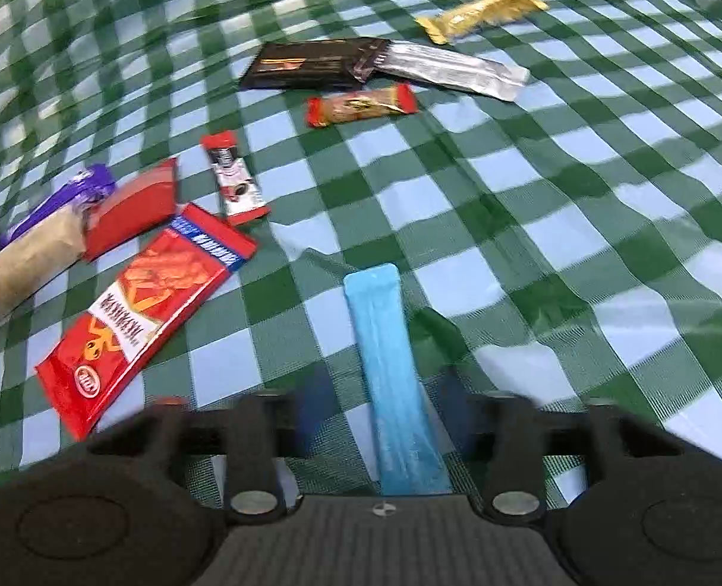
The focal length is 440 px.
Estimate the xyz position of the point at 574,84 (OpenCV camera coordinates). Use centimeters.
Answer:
(15.0, -14.7, 26.4)

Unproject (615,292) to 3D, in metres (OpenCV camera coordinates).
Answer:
(0.109, 0.001, 0.168)

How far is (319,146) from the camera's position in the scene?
266mm

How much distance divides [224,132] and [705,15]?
1.726 feet

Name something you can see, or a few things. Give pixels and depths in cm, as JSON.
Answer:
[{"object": "checked cloth", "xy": [598, 205], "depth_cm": 19.8}, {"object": "long blue wrapper", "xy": [390, 366], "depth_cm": 16.6}, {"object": "silver wrapper", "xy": [450, 69], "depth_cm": 27.6}]

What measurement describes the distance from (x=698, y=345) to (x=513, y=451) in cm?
13.5

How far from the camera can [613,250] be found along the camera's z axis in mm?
180

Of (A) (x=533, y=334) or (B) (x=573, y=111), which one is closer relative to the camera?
(A) (x=533, y=334)

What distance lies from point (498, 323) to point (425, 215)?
0.232ft

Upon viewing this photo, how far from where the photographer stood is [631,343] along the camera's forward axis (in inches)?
6.05

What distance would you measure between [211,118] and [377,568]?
0.337 meters

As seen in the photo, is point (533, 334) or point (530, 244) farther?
point (530, 244)

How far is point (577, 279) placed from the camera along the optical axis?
0.579 ft

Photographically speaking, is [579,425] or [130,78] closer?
[579,425]

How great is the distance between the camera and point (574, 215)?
0.197m

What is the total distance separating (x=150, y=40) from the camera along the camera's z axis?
1.266ft

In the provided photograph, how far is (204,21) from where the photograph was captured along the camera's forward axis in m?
0.392

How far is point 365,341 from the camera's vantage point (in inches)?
6.92
